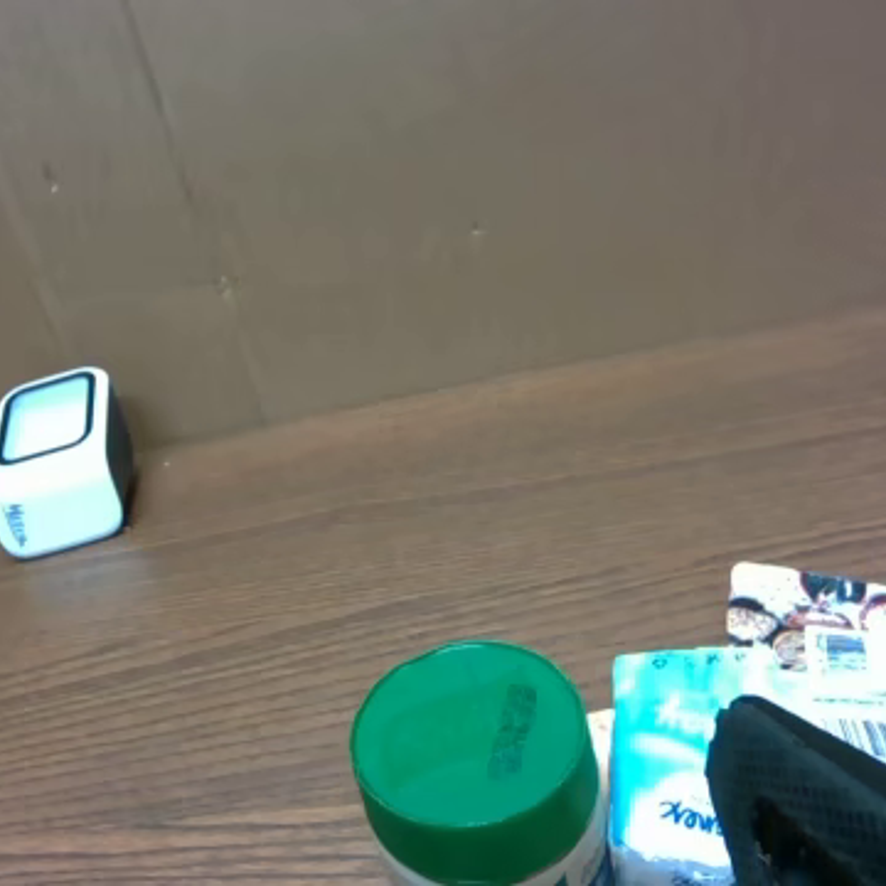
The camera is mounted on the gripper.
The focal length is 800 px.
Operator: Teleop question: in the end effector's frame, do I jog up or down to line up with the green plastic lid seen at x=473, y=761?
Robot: You'd move down.
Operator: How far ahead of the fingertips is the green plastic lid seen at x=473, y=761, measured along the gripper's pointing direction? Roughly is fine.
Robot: That'd be 8 centimetres.
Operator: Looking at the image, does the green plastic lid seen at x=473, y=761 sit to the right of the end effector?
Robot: yes
